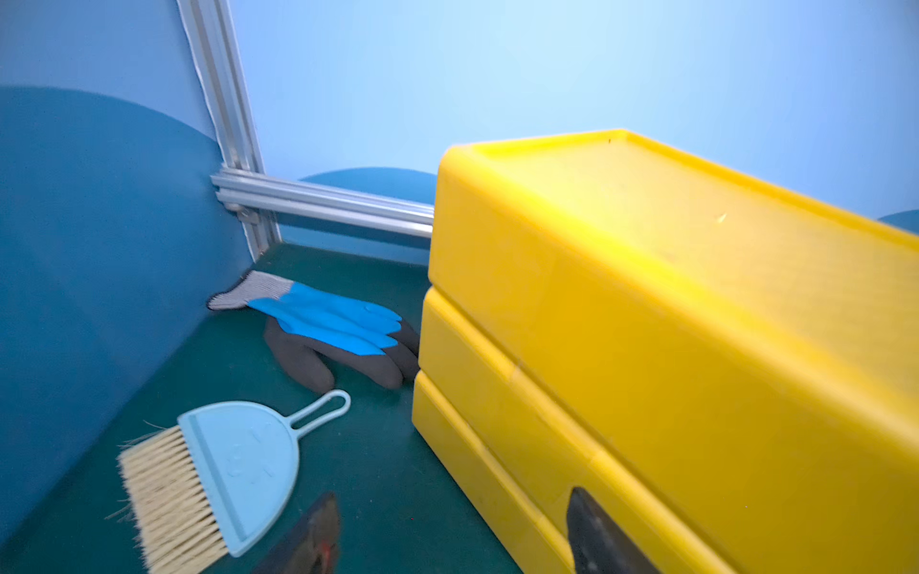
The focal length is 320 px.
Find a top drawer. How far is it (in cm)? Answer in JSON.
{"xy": [706, 307], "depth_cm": 9.4}
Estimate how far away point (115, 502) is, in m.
0.220
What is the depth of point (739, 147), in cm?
39.8
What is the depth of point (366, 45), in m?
0.359
